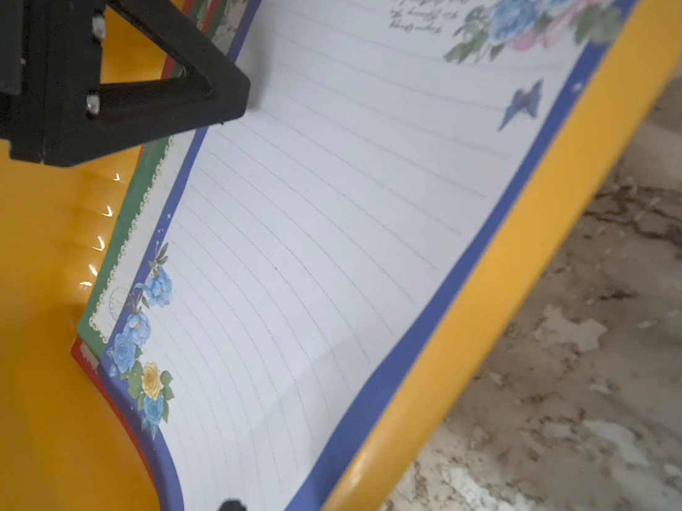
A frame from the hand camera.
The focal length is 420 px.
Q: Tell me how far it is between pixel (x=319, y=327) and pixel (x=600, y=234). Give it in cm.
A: 8.2 centimetres
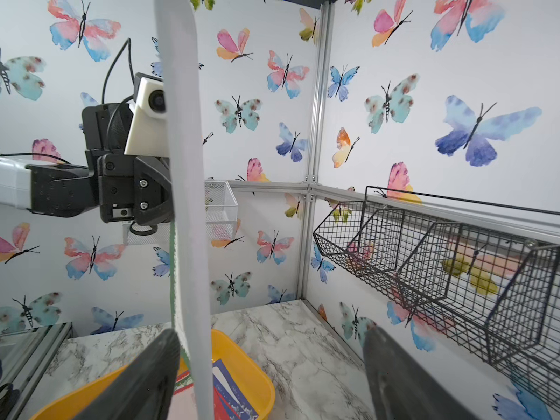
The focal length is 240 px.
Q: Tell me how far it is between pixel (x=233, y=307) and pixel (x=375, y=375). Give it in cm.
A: 82.9 centimetres
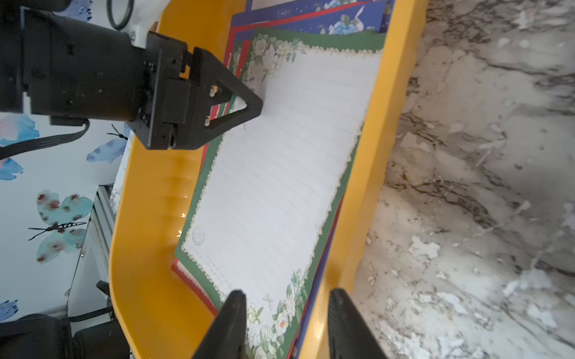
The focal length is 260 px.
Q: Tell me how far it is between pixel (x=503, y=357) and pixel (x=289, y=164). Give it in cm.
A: 15.8 centimetres
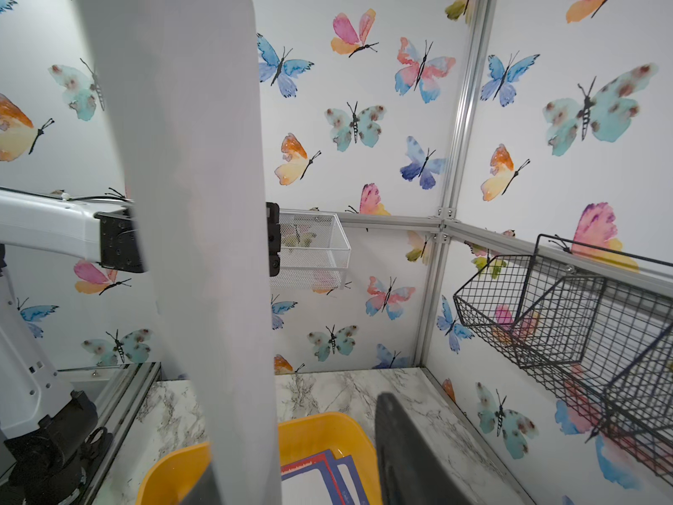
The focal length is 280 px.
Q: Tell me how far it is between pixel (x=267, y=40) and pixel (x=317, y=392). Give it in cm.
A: 76.1 centimetres
